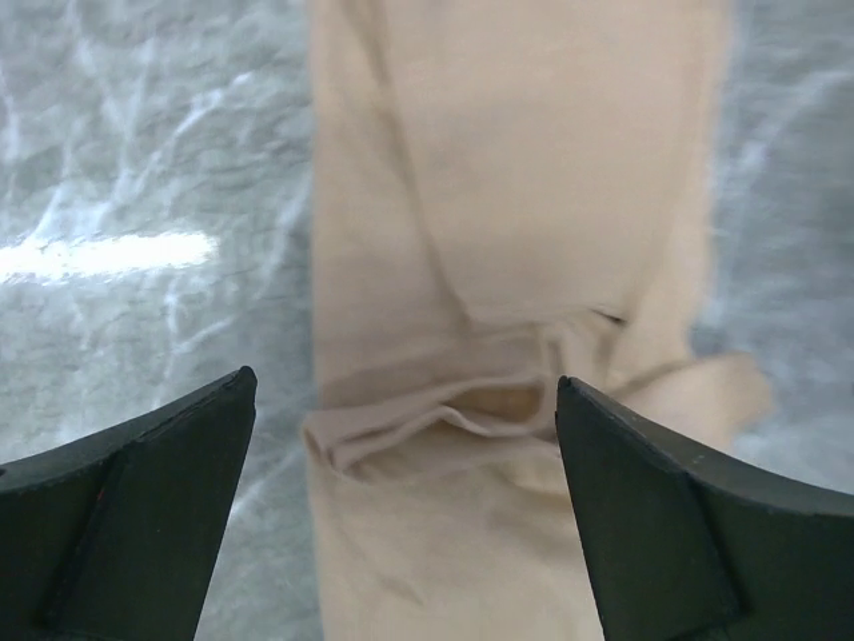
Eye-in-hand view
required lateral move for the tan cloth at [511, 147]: right
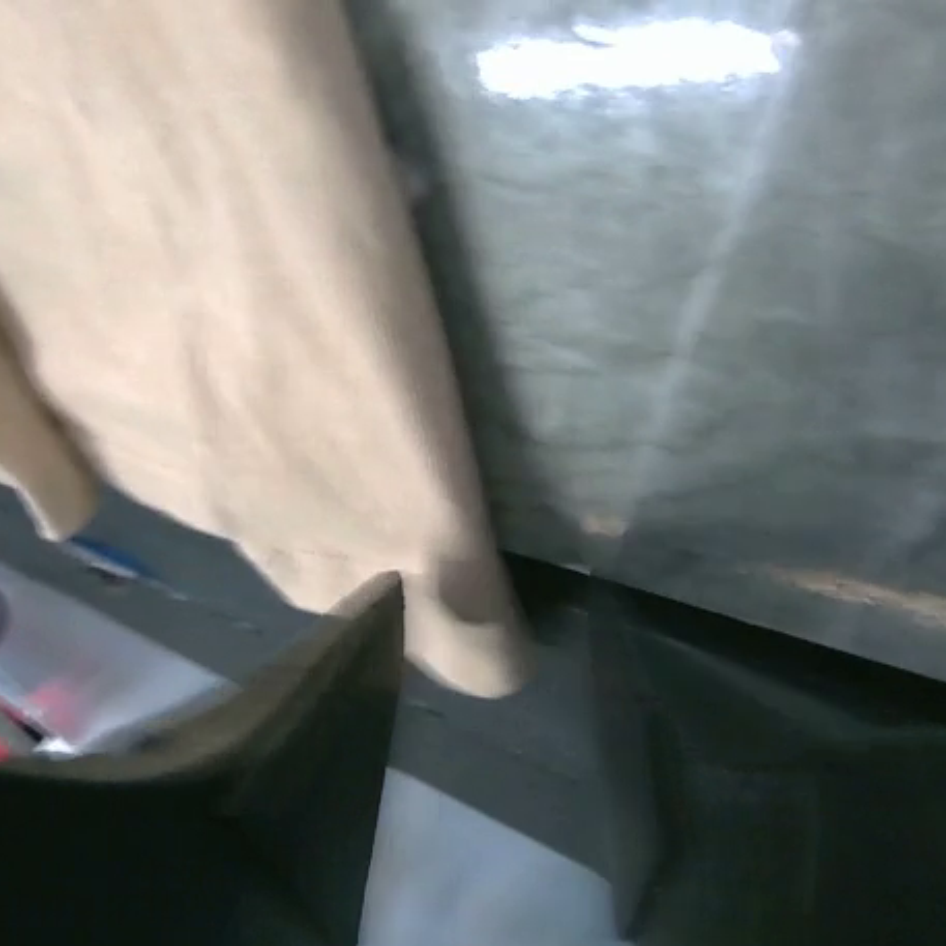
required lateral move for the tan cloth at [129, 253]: left
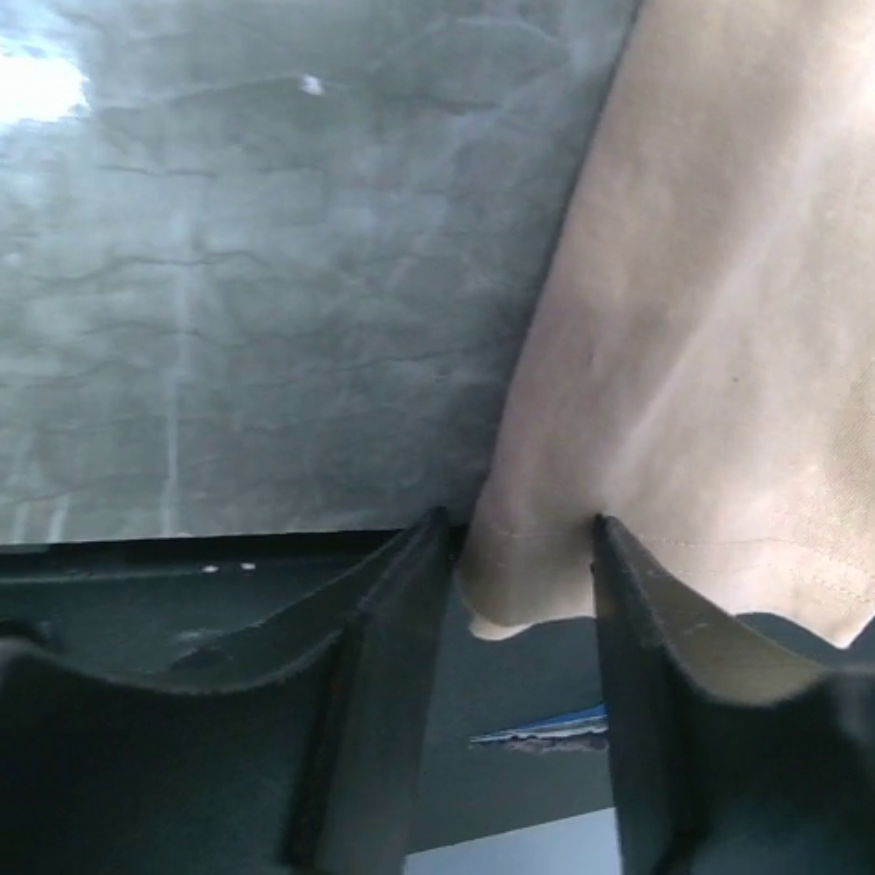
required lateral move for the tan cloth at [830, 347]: right
